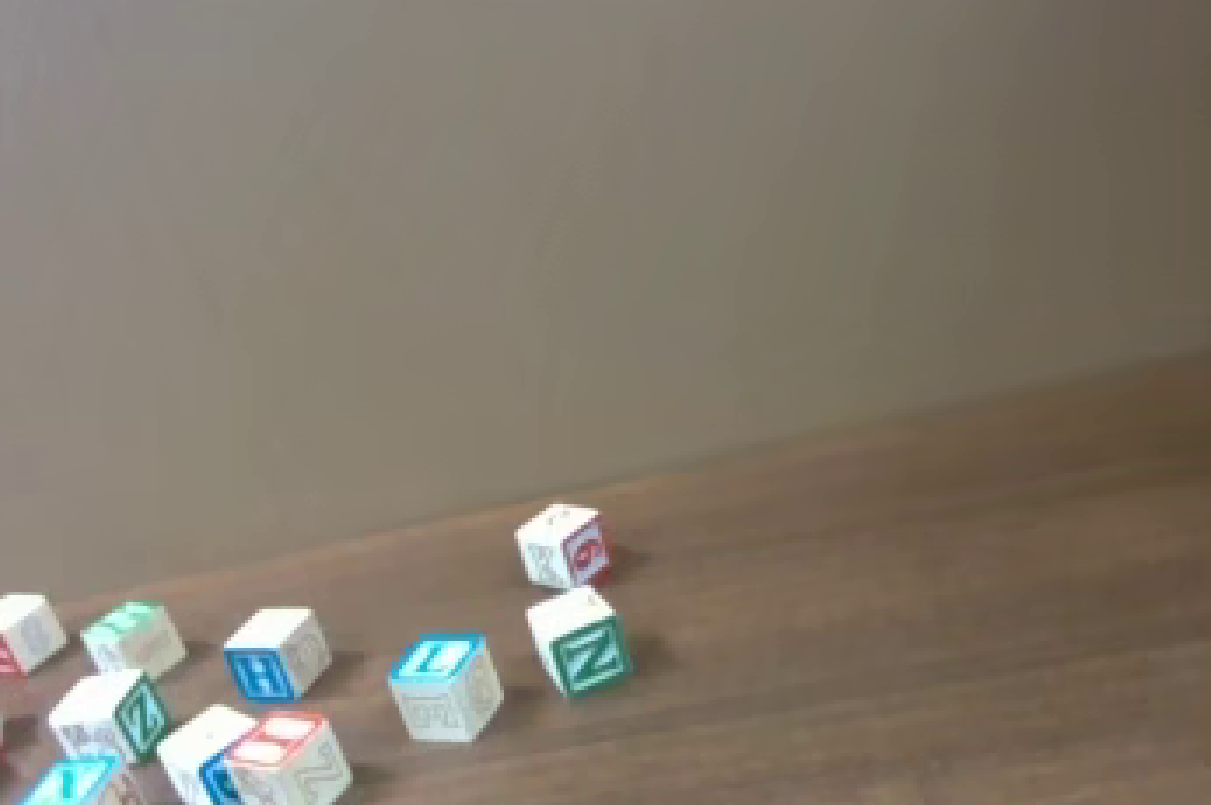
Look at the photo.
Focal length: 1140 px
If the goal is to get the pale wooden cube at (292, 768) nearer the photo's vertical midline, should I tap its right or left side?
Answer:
left
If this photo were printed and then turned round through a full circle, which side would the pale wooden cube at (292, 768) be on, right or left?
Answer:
left
